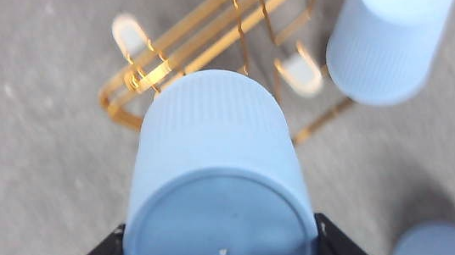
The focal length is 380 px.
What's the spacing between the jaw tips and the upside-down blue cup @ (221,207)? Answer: 0.9 in
